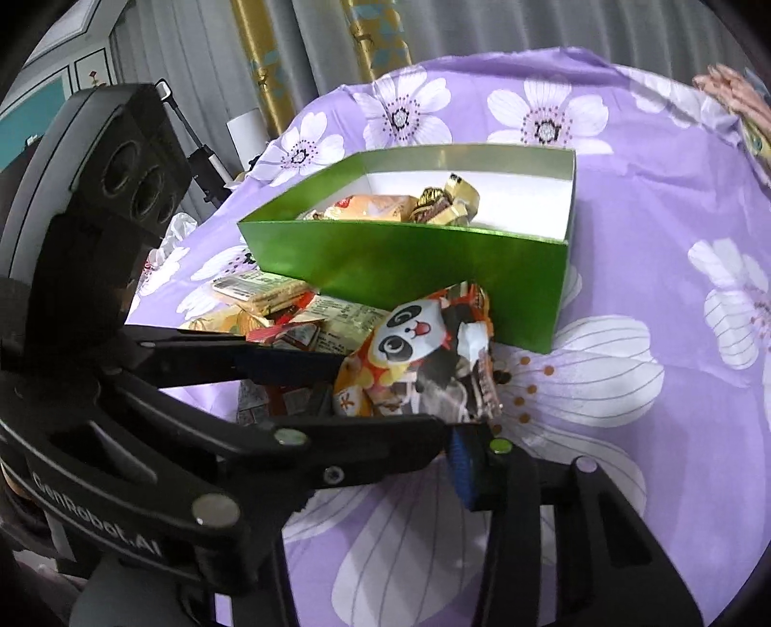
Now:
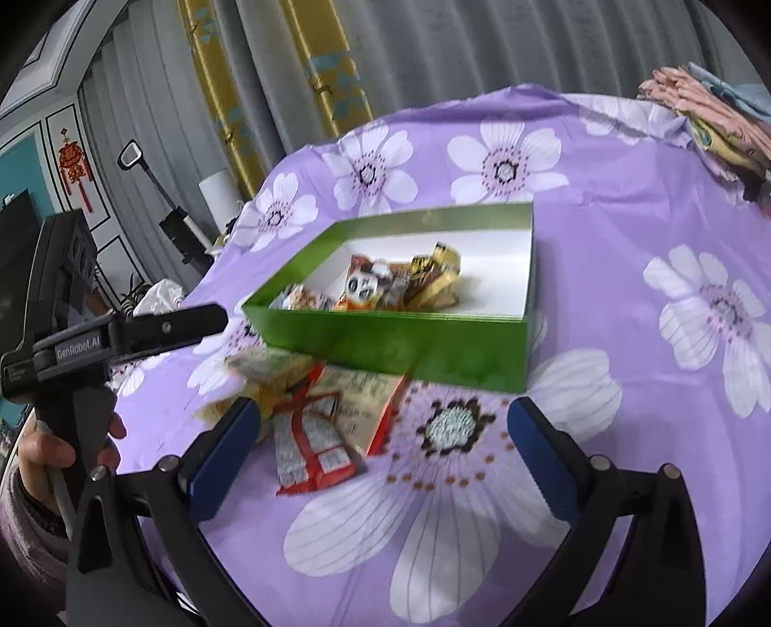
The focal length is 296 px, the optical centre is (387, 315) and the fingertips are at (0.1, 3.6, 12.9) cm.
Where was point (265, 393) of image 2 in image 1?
[243, 317]
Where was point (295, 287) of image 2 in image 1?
[304, 213]
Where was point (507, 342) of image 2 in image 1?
[535, 274]
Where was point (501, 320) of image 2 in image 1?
[531, 238]
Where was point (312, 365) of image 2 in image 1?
[301, 290]
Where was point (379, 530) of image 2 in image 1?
[335, 504]
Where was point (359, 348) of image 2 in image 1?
[358, 274]
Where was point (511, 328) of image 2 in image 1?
[543, 250]
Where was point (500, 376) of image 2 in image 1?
[522, 325]
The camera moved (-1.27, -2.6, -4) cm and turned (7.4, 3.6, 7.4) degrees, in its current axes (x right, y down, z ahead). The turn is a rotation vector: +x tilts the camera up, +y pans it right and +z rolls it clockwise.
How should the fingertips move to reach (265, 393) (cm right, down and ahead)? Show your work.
Match in image 1: (243, 317)
Lens distortion: small
Corrected for the turn = (243, 317) rotated by (-7.4, -3.6, -7.4) degrees = (221, 377)
Parallax in x = 221 - 265 = -44 px
Pixels from centre = 221 - 387 = -166 px
Depth = (focal length * move right - pixels from centre * move ahead) / parallax = (296 * (-1.27) - (-166) * (-4)) / (-44) = (-375.92 - 664) / (-44) = -1039.92 / (-44) = 23.6 cm
Right of the camera ≈ -10.7 cm
Down from the camera ≈ 6.8 cm
Offset = (right, down, depth) - fingertips = (-10.7, 6.8, 23.6) - (0.1, 3.6, 12.9) = (-10.8, 3.2, 10.7) cm
Would the fingertips close on that exact spot? no
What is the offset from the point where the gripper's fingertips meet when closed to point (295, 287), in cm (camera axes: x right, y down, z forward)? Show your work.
Match in image 1: (304, 213)
Lens distortion: too large to triangulate
Depth by eye ≈ 31.3 cm
Right of the camera ≈ -10.2 cm
Down from the camera ≈ -3.1 cm
Offset = (right, down, depth) - fingertips = (-10.2, -3.1, 31.3) - (0.1, 3.6, 12.9) = (-10.3, -6.7, 18.4) cm
Would the fingertips close on that exact spot? no
